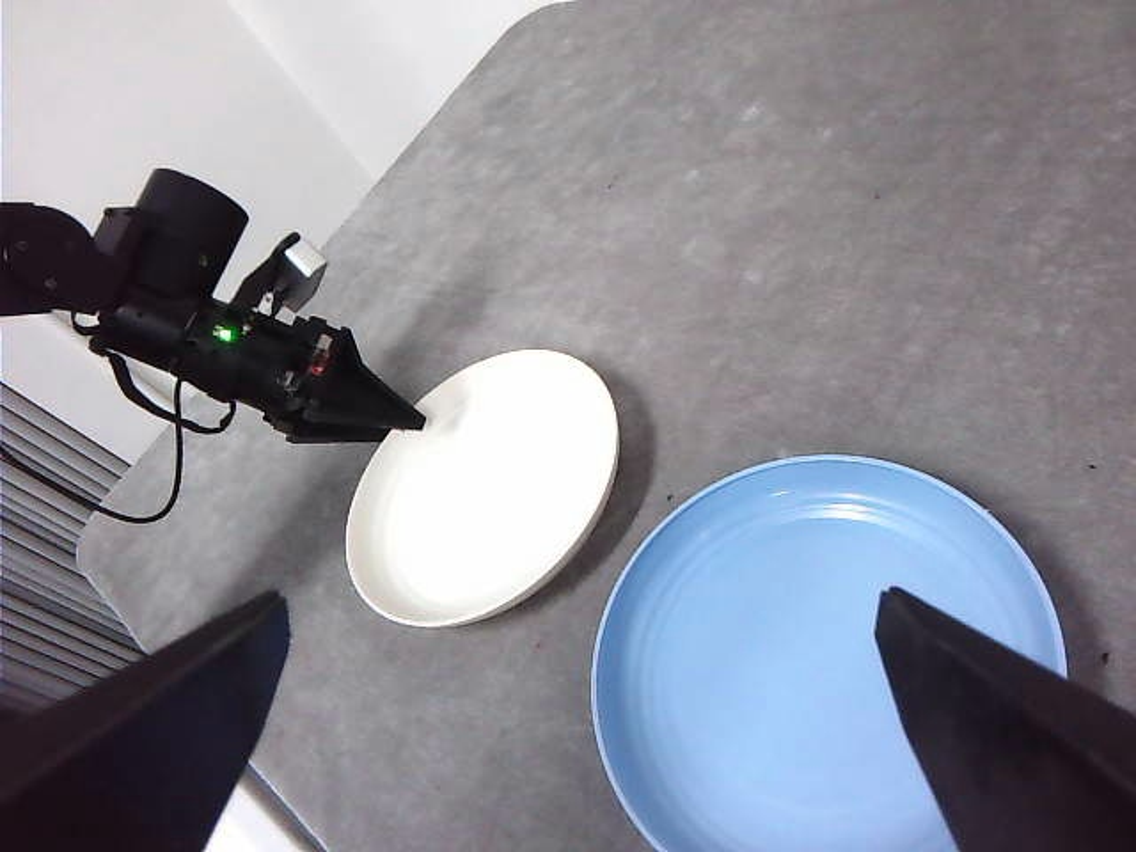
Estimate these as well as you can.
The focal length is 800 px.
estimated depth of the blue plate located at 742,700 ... 362 mm
